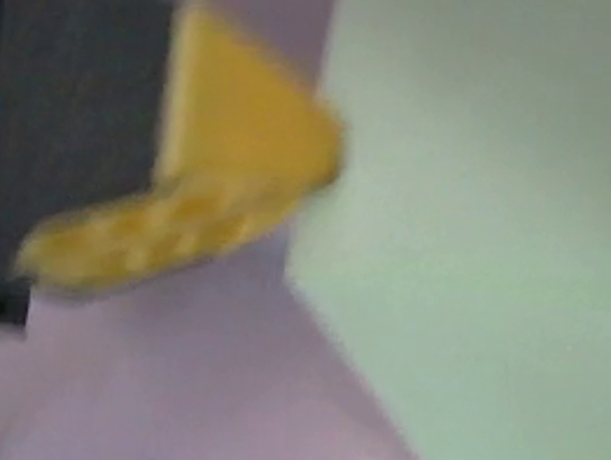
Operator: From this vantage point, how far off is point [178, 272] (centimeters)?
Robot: 29.1
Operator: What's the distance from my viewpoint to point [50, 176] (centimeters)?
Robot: 16.9
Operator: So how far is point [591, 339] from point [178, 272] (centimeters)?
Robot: 14.5
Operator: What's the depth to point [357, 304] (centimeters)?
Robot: 19.8
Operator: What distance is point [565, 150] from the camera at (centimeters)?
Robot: 19.3
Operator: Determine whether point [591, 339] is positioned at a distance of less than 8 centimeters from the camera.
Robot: no
